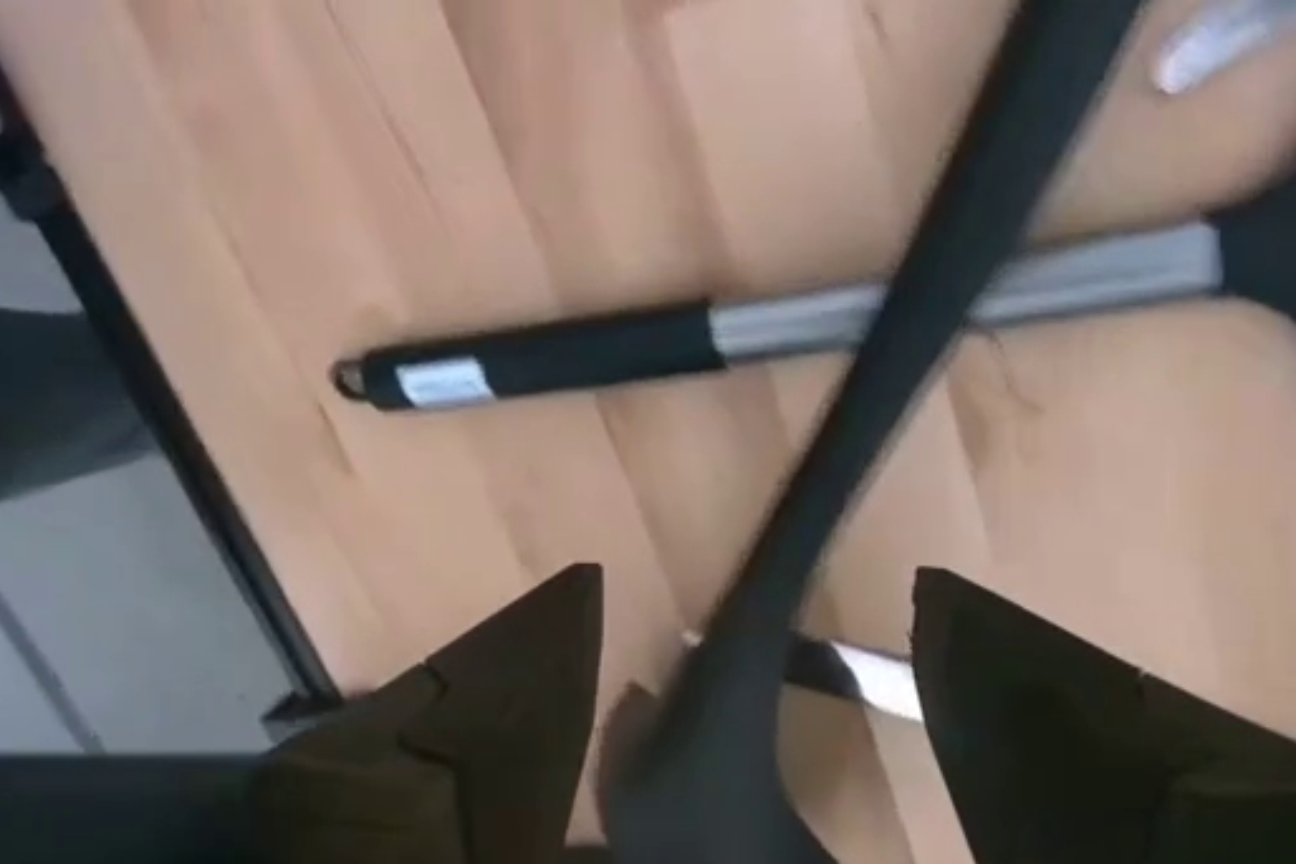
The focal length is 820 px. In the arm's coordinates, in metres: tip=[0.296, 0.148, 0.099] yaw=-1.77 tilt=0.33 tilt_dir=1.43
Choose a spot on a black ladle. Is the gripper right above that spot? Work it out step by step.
Black ladle: pixel (708, 834)
Spot straight below the gripper: (871, 397)
Gap right in the picture: about -0.029 m
Gap up in the picture: about -0.118 m
Picture right, in the arm's axes = (cos(yaw), sin(yaw)) = (cos(-1.77), sin(-1.77)) = (-0.198, -0.980)
Picture up, in the arm's axes = (-sin(yaw), cos(yaw)) = (0.980, -0.198)
Move = gap right * picture right + gap up * picture up = -0.029 * (-0.198, -0.980) + (-0.118) * (0.980, -0.198) = (-0.110, 0.052) m
Target = tip + move = (0.296, 0.148) + (-0.110, 0.052) = (0.186, 0.200) m
Distance to move = sqrt((-0.110)^2 + 0.052^2) = 0.122 m
Lined up (within 0.02 m)? 0.122 >= 0.02, so no
